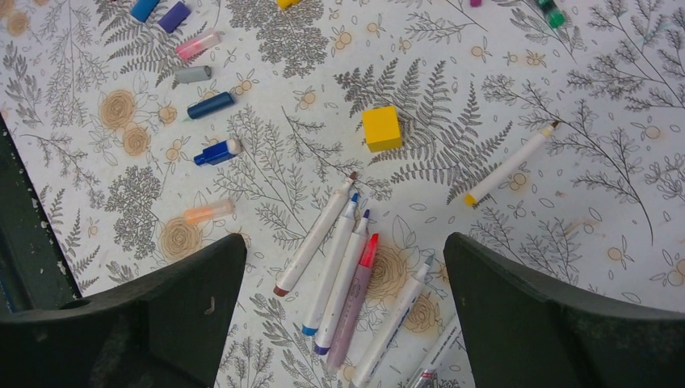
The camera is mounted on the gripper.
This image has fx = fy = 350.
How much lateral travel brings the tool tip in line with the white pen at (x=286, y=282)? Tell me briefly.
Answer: Estimate: 1.8 inches left.
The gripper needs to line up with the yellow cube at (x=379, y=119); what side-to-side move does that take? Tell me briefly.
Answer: From here, 1.0 inches right.
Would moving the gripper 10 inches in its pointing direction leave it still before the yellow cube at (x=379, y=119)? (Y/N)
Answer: N
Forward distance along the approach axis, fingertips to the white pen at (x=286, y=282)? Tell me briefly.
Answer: 1.6 inches more.
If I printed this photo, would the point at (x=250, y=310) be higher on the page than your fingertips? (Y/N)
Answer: N.
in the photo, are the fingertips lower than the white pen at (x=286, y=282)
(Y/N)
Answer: N.
